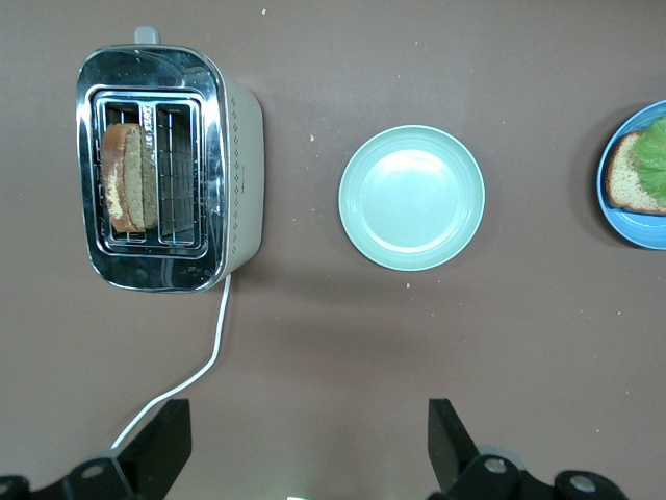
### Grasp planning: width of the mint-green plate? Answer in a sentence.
I'd say 20 cm.

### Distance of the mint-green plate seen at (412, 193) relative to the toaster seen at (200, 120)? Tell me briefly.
Around 30 cm.

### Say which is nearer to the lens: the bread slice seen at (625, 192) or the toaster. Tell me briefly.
The toaster, it seems.

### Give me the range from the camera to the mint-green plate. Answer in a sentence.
I'd estimate 57 cm.

